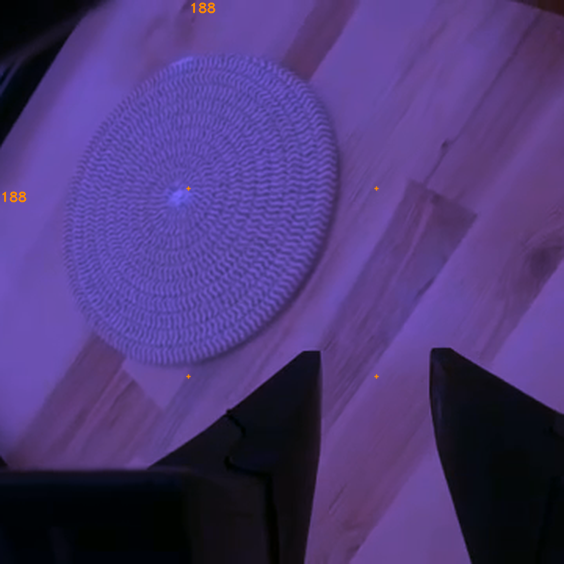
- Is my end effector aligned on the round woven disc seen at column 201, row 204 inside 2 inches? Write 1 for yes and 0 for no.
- 0
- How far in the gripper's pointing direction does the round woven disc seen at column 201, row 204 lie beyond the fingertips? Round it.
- The round woven disc seen at column 201, row 204: 8 inches.
